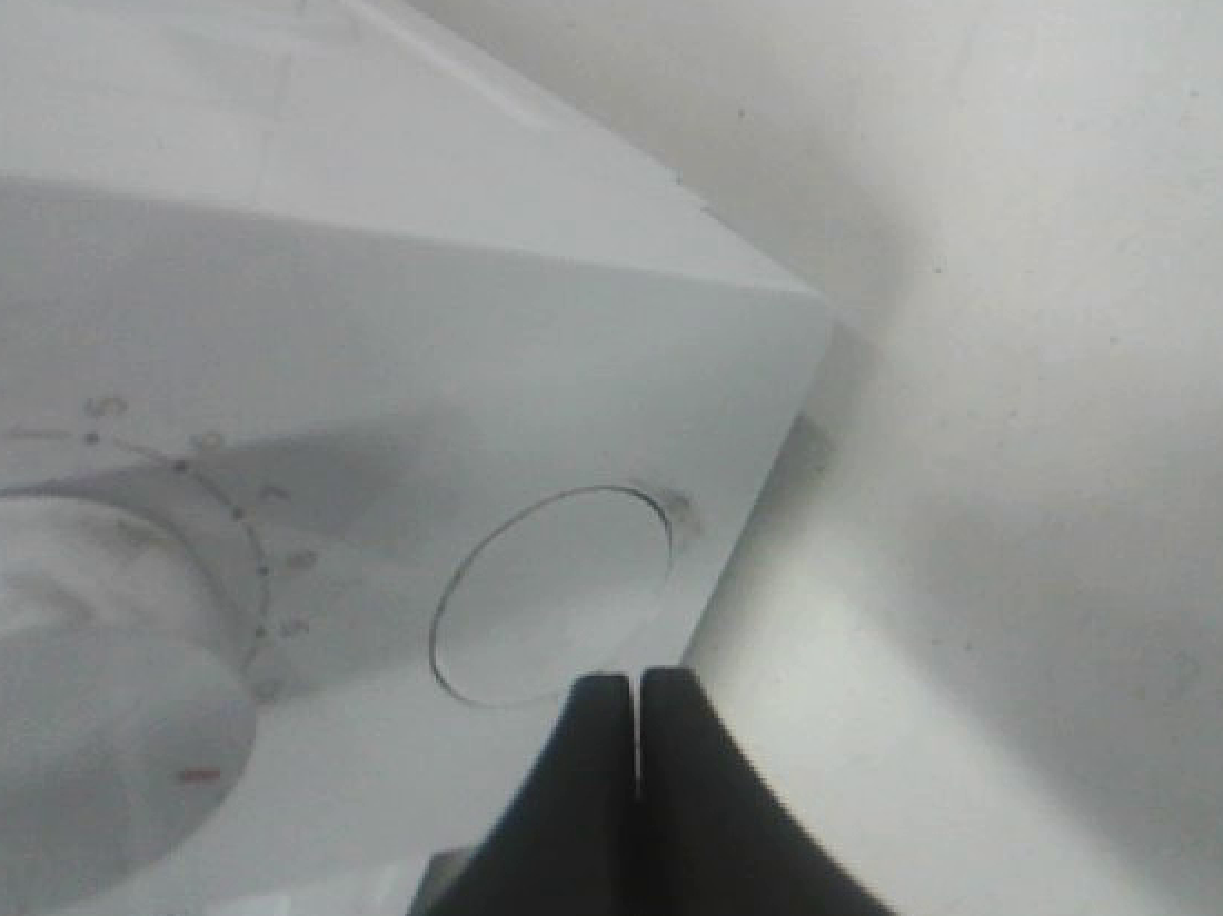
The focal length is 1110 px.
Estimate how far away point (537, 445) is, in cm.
12.3
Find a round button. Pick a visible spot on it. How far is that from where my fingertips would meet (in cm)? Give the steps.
Where the fingertips would meet: at (614, 752), depth ≈ 12.0 cm
Round button: at (81, 710), depth ≈ 9.2 cm
Forward = object depth - fingertip depth = 9.2 - 12.0 = -2.8 cm
Right of the fingertips ≈ -4.4 cm
Down from the fingertips ≈ -1.1 cm
Distance = √(forward² + right² + down²) = √((-2.8)² + (-4.4)² + (-1.1)²) = 5.3 cm
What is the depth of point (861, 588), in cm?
15.7
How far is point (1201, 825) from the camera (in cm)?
12.0
